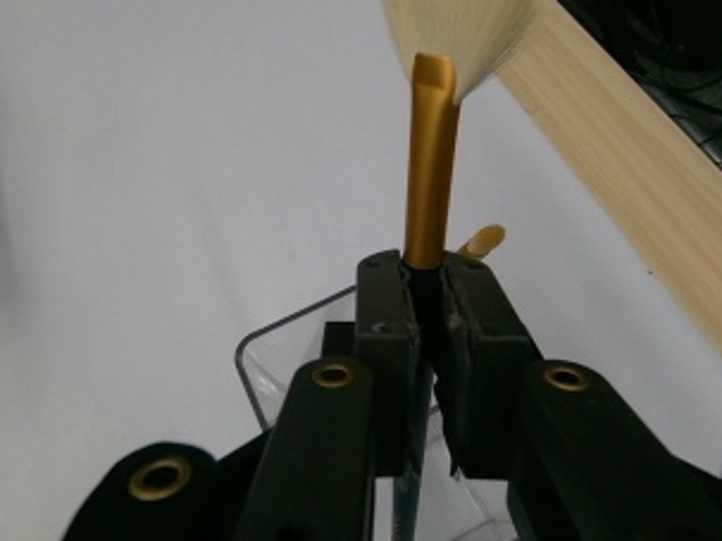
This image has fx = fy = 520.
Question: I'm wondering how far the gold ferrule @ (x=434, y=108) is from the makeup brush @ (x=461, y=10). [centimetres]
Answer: 1.6

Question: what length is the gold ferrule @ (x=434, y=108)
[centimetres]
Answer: 3.7

